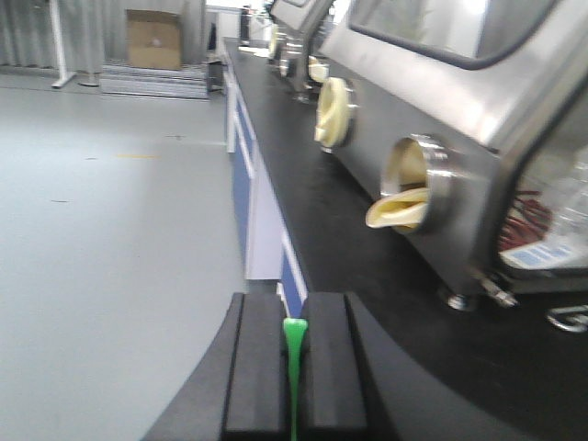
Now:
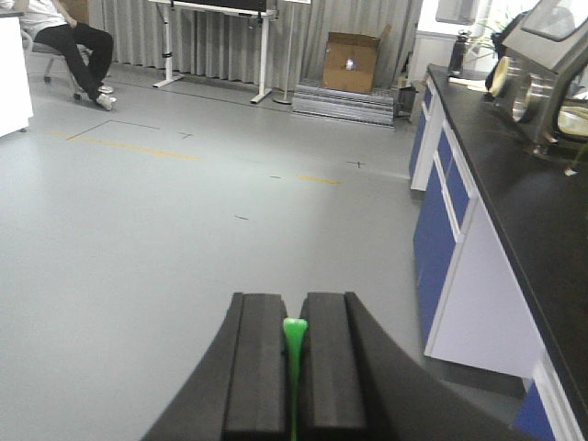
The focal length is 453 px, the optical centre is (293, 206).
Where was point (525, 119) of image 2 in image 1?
[289, 74]
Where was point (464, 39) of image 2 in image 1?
[246, 11]
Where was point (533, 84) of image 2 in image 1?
[288, 43]
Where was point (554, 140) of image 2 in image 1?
[309, 87]
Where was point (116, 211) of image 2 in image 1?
out of view
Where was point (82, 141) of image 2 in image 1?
out of view
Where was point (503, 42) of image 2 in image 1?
[272, 12]
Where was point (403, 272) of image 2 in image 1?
[227, 223]
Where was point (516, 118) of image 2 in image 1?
[283, 74]
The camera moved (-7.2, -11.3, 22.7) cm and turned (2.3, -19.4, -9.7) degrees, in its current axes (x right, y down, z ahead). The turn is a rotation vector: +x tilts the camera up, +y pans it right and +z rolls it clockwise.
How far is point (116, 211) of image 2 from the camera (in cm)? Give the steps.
Same point in image 1: out of view, so can't triangulate
Estimated depth ≈ 224.0 cm
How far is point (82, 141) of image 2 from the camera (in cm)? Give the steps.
Same point in image 1: out of view, so can't triangulate
Estimated depth ≈ 302.5 cm
